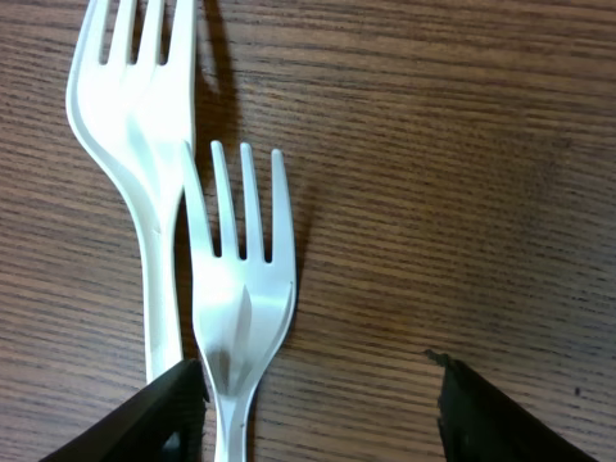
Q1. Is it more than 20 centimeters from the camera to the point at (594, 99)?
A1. No

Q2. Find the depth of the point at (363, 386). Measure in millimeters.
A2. It's roughly 113 millimeters from the lens.

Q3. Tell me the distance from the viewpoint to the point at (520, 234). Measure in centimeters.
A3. Looks like 10.2 centimeters.

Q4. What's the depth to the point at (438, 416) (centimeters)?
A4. 11.2 centimeters from the camera.

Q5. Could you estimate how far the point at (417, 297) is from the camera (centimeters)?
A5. The depth is 10.7 centimeters.

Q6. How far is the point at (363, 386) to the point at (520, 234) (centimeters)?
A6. It comes to 5.8 centimeters.

